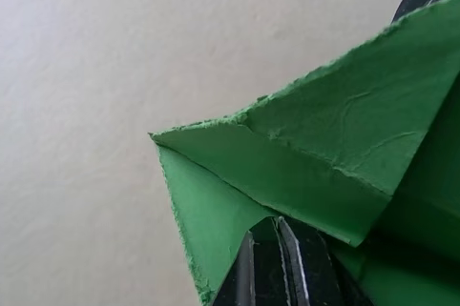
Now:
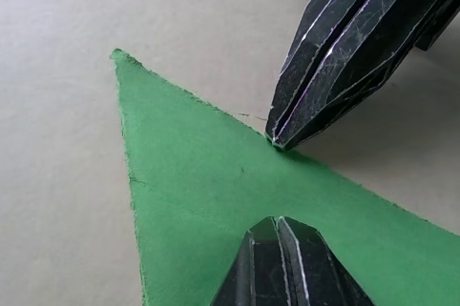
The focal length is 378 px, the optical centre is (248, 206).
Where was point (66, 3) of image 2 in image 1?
[86, 85]
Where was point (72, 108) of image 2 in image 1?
[109, 207]
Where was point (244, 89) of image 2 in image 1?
hidden
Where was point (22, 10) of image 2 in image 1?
[43, 100]
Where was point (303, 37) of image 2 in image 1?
moved
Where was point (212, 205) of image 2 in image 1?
out of view
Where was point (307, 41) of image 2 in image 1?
moved
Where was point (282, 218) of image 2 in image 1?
on the gripper
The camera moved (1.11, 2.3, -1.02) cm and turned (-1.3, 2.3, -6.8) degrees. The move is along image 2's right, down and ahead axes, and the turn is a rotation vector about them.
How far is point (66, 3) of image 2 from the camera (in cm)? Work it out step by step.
Same point in image 1: (86, 85)
Lens distortion: small
With the camera's turn undone = (86, 85) rotated by (1.3, -2.3, 6.8) degrees = (83, 53)
Shift in y = 53 - 3 = 50 px
Pixels from centre = 53 - 206 = -153 px
Depth = (focal length * move down - pixels from centre * move ahead) / shift = (378 * 2.3 - (-153) * (-1.02)) / 50 = (869.4 - 156.06) / 50 = 713.34 / 50 = 14.3 cm
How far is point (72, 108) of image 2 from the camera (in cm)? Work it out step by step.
Same point in image 1: (109, 207)
Lens distortion: small
With the camera's turn undone = (109, 207) rotated by (1.3, -2.3, 6.8) degrees = (93, 181)
Shift in y = 181 - 108 = 73 px
Pixels from centre = 181 - 206 = -25 px
Depth = (focal length * move down - pixels from centre * move ahead) / shift = (378 * 2.3 - (-25) * (-1.02)) / 73 = (869.4 - 25.5) / 73 = 843.9 / 73 = 11.6 cm
